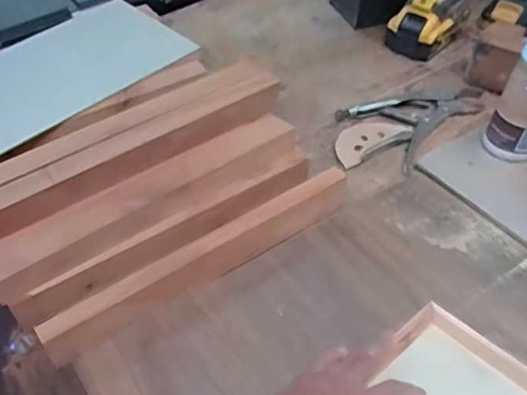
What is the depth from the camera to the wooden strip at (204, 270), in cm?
59.7
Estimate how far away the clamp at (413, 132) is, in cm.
77.1
